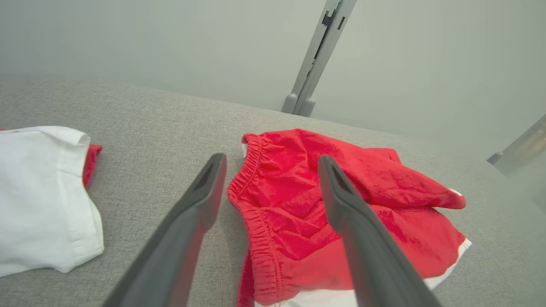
> Work out how far pixel (18, 105) is from the camera's viewpoint.
257 millimeters
> Distance from camera: which is greater, pixel (195, 77) or pixel (286, 298)?
pixel (195, 77)
> What distance separates pixel (286, 298) from pixel (195, 77)?
688 millimeters
> Pixel (78, 253) is how far from the camera?
156 millimeters
> distance from camera to pixel (503, 260)?
311 millimeters
> Which one is closer up, pixel (404, 74) or pixel (507, 276)?
pixel (507, 276)
> how far away is pixel (503, 260) from pixel (18, 105)
674 millimeters
